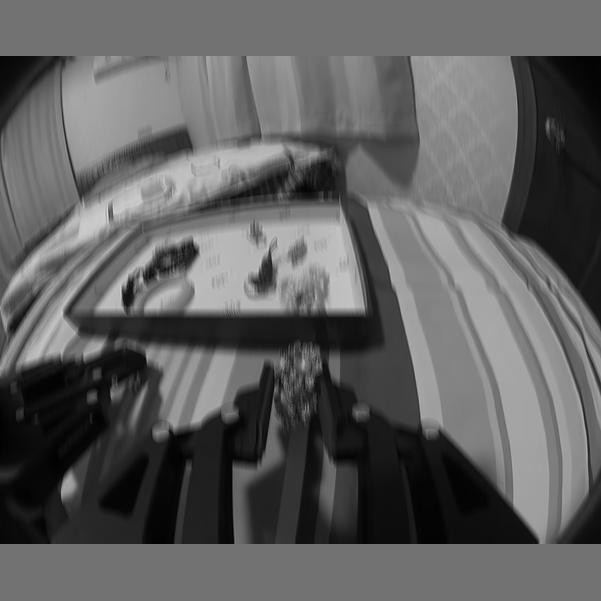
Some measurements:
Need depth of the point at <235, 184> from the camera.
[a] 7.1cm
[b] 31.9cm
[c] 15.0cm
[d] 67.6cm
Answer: [d] 67.6cm
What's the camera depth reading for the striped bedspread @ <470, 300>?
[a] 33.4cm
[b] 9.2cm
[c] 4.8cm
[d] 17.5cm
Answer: [d] 17.5cm
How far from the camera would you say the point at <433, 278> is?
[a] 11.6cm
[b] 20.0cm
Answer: [b] 20.0cm
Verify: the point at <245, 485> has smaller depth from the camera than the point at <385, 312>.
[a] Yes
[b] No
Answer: [a] Yes
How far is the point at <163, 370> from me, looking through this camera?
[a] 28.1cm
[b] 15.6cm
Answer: [b] 15.6cm
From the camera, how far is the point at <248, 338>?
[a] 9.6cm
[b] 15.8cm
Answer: [b] 15.8cm
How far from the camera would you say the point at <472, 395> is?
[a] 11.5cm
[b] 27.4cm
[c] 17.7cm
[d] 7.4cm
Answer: [a] 11.5cm
